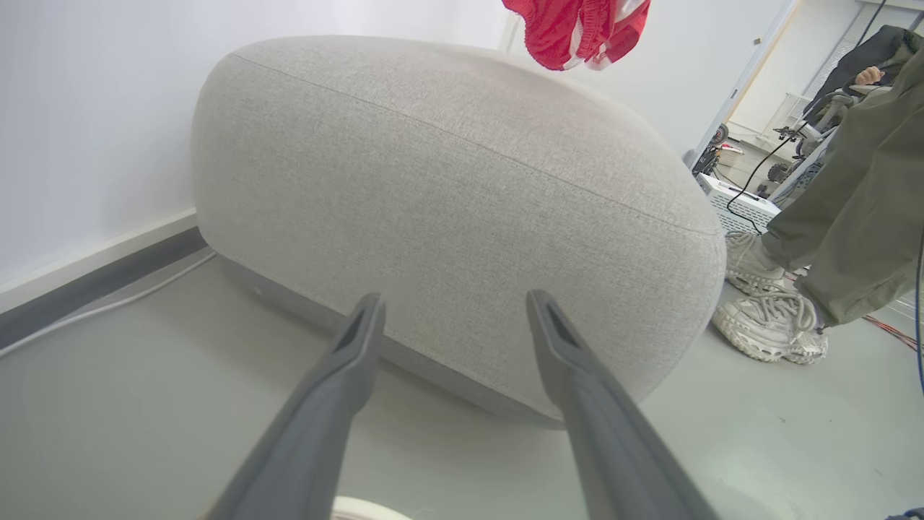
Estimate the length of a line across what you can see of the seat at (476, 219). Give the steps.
Real size ≈ 52.6 cm
Endpoints: (205, 81), (701, 333)
Size in pixels = √((701 − 205)² + (333 − 81)²) = 556 px
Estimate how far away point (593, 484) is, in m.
0.064
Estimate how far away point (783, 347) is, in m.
0.734
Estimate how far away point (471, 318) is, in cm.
33.1
